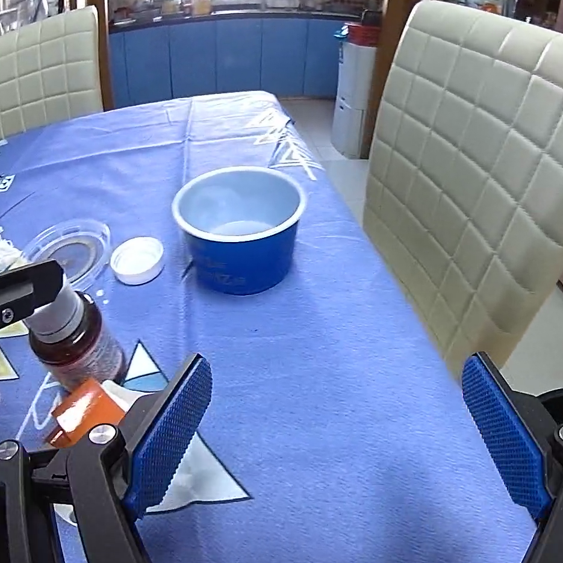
depth order the white cap near 60,317 vs the blue cup near 238,217 - farther: the blue cup
the blue cup near 238,217 width, estimated: 0.067 metres
